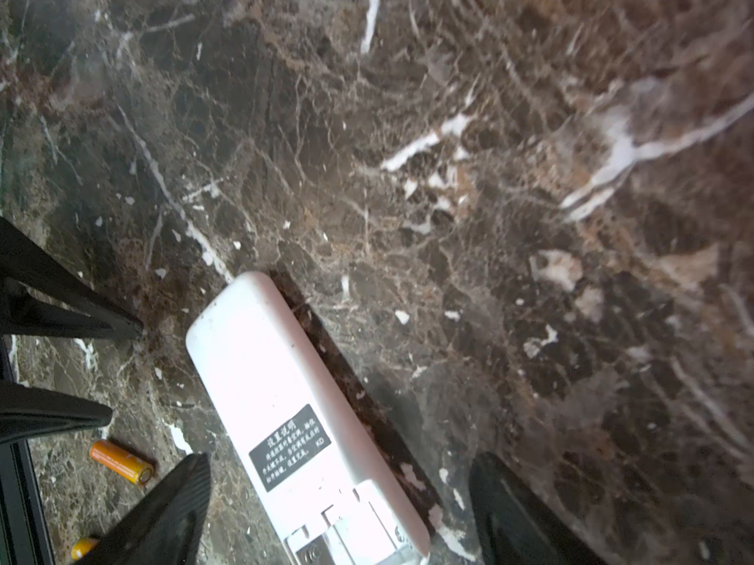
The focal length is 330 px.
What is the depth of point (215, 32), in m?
0.192
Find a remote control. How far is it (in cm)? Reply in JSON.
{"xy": [278, 386], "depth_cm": 13.9}
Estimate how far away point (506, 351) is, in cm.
12.3
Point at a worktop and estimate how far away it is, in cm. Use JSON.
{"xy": [429, 135], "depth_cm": 14.0}
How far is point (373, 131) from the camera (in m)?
0.150
